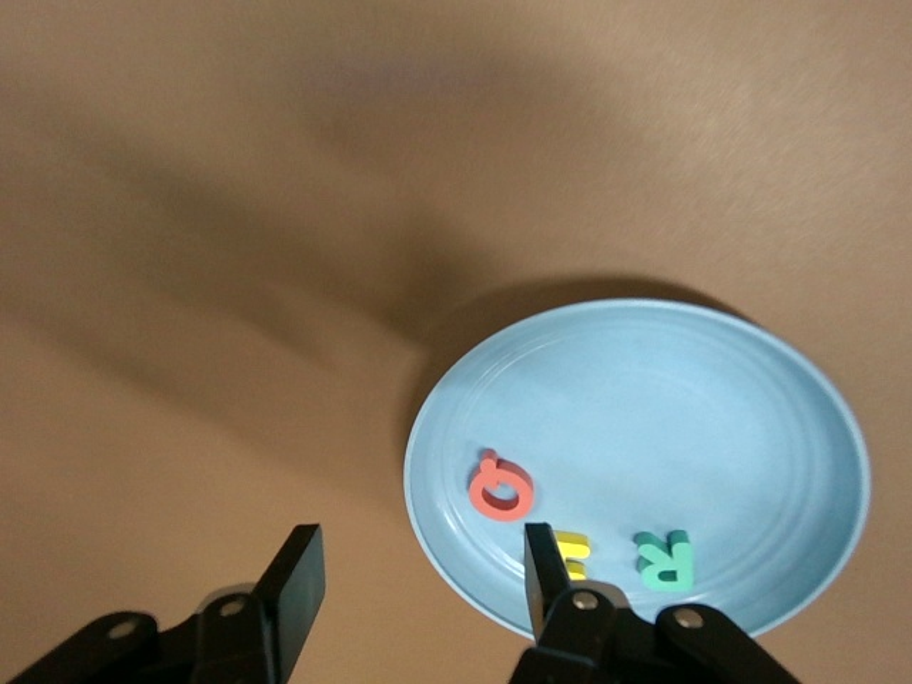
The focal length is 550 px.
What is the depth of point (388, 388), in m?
0.269
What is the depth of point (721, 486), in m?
0.254
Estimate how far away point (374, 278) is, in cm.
24.7
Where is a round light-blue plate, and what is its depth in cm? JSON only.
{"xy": [686, 384], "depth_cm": 23.7}
